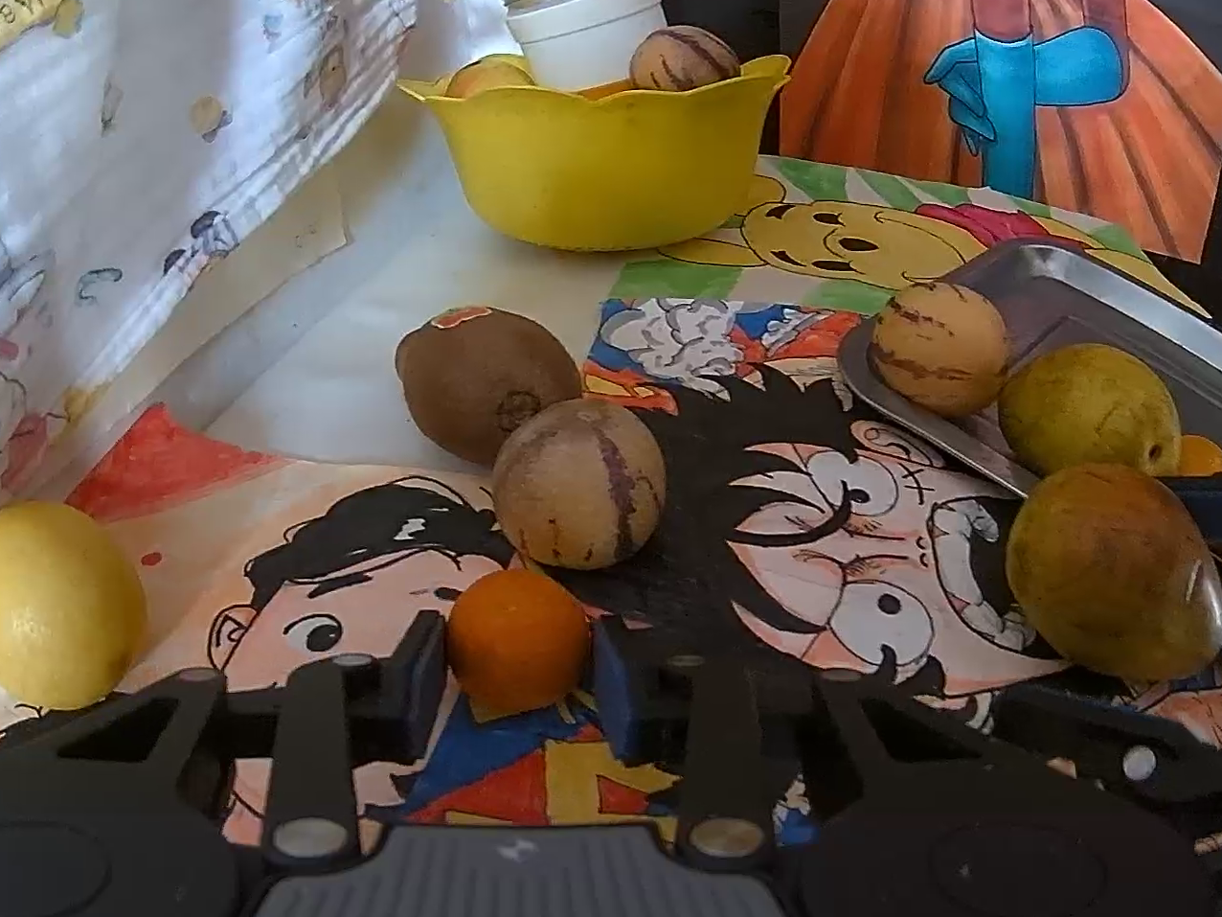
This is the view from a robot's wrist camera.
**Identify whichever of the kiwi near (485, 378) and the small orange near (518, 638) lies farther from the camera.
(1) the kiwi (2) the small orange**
1

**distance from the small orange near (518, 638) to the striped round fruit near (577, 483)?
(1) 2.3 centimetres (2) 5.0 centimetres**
2

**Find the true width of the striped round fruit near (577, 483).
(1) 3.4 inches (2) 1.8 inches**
2

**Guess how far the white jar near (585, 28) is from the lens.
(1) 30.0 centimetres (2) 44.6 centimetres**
1

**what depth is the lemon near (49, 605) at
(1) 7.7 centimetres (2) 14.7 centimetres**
2

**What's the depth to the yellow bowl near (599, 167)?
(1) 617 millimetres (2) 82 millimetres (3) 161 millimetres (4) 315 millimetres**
4

